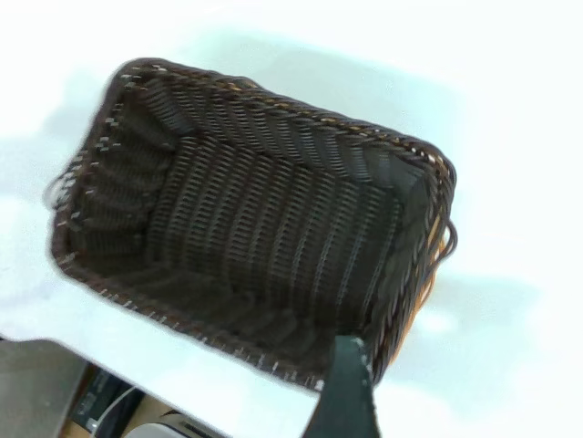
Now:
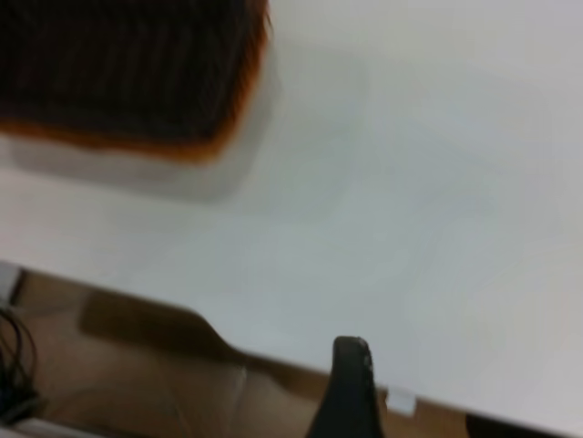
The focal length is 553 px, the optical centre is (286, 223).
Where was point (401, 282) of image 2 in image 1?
out of view
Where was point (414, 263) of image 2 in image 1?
out of view
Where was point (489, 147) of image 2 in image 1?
out of view
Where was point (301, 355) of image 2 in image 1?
out of view
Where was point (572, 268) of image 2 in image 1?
out of view
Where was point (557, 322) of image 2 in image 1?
out of view
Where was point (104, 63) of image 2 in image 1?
[263, 231]
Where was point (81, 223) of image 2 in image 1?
[223, 392]
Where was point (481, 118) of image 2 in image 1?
out of view
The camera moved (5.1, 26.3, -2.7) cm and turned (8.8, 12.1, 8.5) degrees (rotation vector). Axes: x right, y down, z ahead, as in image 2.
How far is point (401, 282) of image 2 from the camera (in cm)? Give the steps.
Same point in image 1: out of view, so can't triangulate
Depth by eye ≈ 49.5 cm
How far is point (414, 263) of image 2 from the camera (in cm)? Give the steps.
Same point in image 1: out of view, so can't triangulate
Depth by eye ≈ 49.9 cm
